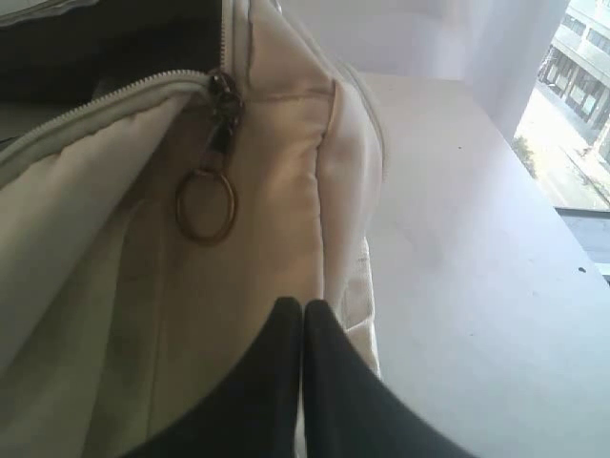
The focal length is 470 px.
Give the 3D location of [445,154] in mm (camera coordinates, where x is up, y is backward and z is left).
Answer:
(61, -524, -157)

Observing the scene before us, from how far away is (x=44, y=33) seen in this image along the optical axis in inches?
12.34

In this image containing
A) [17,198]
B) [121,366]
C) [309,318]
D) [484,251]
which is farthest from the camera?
[484,251]

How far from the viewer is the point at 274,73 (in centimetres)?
17.0

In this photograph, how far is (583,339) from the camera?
324 millimetres

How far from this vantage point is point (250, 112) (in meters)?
0.175

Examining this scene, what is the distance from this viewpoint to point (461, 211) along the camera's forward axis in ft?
1.430

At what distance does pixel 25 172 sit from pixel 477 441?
0.254m

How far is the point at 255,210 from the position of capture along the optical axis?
16.7cm

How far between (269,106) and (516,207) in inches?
13.91

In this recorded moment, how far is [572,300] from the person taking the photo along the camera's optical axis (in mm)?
354

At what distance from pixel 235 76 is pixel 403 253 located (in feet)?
0.815

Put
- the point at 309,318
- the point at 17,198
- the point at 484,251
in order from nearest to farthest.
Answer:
1. the point at 309,318
2. the point at 17,198
3. the point at 484,251

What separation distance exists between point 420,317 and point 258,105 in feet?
0.704

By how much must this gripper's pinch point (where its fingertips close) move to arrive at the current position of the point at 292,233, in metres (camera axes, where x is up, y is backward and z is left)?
(0.024, -0.035, 0.003)

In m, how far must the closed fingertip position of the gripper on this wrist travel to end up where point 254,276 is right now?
0.047

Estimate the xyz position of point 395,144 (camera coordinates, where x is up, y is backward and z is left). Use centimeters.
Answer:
(7.3, -53.1, -10.3)

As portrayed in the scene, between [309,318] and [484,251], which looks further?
[484,251]

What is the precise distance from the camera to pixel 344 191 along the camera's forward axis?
15.9 centimetres

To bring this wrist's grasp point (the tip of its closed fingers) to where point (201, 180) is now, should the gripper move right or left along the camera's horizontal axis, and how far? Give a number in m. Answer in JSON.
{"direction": "left", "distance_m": 0.039}

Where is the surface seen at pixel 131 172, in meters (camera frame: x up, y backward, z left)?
(0.013, -0.162, 0.059)

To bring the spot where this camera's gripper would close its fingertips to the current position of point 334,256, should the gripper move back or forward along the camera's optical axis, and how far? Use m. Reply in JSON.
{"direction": "forward", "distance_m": 0.036}

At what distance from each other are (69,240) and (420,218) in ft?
1.054

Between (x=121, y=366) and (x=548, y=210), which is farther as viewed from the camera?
(x=548, y=210)

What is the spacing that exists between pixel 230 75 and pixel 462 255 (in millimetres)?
279

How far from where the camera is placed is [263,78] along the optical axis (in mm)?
171
